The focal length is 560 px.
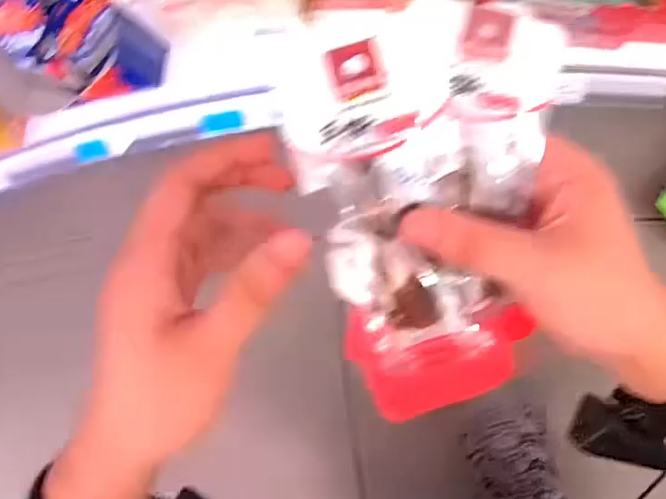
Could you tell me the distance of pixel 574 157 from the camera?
0.763 feet

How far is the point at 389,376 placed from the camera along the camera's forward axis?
26.3 centimetres

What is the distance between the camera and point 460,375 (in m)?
0.259

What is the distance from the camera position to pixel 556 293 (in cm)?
22.8

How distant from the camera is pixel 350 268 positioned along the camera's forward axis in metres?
0.258

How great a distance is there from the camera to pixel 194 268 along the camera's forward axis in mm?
276
